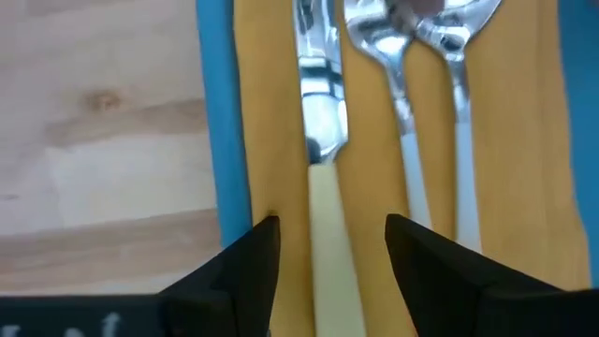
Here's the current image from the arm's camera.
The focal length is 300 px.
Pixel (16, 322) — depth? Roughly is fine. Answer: 0.04 m.
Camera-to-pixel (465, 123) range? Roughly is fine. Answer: 0.12 m.
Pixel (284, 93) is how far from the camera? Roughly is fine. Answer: 0.12 m.
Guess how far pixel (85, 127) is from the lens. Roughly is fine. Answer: 0.14 m.
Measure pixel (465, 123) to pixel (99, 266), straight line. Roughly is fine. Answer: 0.17 m.
